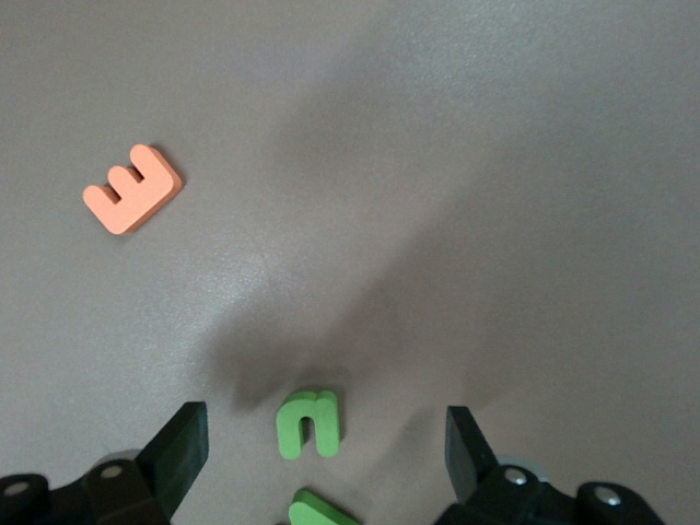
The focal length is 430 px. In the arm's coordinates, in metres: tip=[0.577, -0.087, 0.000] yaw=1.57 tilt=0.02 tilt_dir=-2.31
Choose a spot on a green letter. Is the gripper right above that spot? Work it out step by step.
Green letter: at (319, 407)
Spot straight below the gripper: (326, 427)
Offset right in the image ≈ -0.002 m
Offset up in the image ≈ 0.009 m
Image right, in the arm's axes = (cos(yaw), sin(yaw)) = (cos(1.57), sin(1.57)) = (0.001, 1.000)
Image up, in the arm's axes = (-sin(yaw), cos(yaw)) = (-1.000, 0.001)
Move = offset right × image right + offset up × image up = -0.002 × (0.001, 1.000) + 0.009 × (-1.000, 0.001) = (-0.009, -0.002) m
Target = tip + move = (0.577, -0.087) + (-0.009, -0.002) = (0.568, -0.089) m
Length of the move = √((-0.009)² + (-0.002)²) = 0.009 m
Lined up (within 0.02 m)? 0.009 < 0.02, so yes
